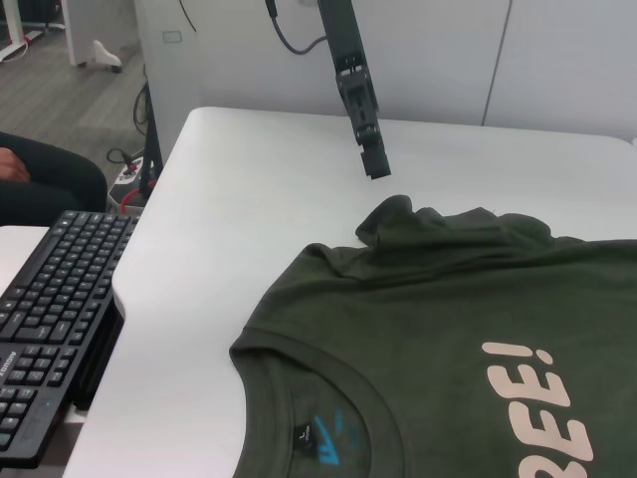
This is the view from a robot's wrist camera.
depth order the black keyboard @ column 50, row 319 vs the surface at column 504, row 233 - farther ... the black keyboard @ column 50, row 319
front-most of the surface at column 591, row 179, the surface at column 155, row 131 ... the surface at column 591, row 179
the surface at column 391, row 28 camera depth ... 733 mm
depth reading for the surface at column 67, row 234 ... 839 mm
